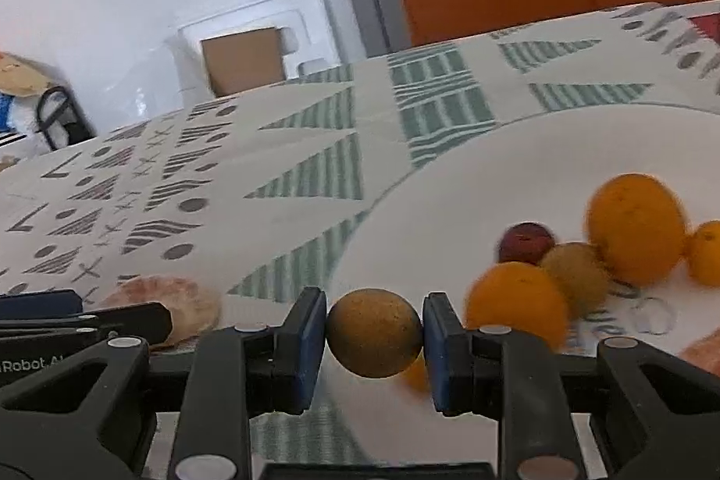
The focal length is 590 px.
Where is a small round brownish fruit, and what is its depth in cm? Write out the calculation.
Location: (372, 325)
Edge pixels: (374, 289), (374, 378)
Apparent size = 378 - 289 = 89 px
Physical size ~ 1.9 cm
Depth = focal length * physical size / apparent size = 590 * 1.9 / 89 = 12.6 cm
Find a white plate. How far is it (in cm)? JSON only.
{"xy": [433, 234], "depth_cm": 24.0}
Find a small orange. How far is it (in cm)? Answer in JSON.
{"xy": [714, 248], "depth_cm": 18.7}
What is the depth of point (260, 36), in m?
1.652
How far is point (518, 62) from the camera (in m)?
0.403
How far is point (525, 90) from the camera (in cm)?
36.5
